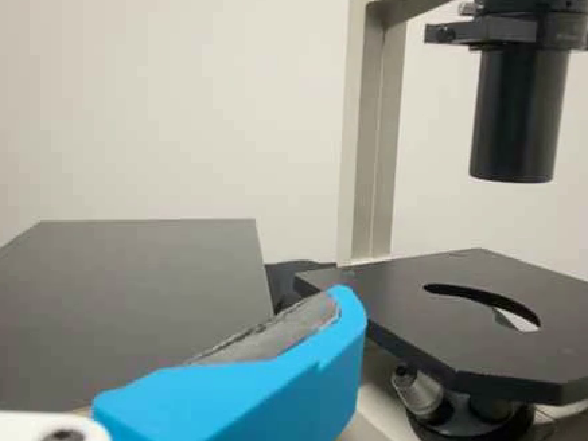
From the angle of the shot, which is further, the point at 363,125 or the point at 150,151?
the point at 150,151

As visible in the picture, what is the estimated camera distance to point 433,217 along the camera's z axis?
114.1 centimetres

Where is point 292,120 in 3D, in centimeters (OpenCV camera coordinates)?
(-0.3, -19.0, 110.7)

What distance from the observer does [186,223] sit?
2.203ft

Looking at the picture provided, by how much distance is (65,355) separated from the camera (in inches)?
13.16

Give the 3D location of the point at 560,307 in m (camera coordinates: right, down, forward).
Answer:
(0.162, 0.053, 0.363)

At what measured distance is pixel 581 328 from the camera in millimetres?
331

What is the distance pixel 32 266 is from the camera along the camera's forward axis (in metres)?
0.501

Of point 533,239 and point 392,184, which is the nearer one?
point 392,184

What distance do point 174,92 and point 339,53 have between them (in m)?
0.313

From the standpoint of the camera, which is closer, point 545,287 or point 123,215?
point 545,287

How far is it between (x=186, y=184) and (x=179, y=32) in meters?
0.275

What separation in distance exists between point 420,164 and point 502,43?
81.4 centimetres

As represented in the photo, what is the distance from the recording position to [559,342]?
1.028 ft

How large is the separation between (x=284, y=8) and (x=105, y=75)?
0.345 m

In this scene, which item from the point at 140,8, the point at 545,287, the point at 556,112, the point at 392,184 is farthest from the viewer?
the point at 140,8

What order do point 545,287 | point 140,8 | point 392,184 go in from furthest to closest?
point 140,8 > point 392,184 > point 545,287

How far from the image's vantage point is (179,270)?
496 mm

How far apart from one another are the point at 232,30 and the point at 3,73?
413mm

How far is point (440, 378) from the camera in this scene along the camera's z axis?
0.934ft

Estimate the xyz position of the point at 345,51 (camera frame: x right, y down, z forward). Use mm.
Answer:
(94, -312, 1089)

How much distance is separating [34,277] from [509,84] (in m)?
0.379

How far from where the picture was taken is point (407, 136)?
1102 mm
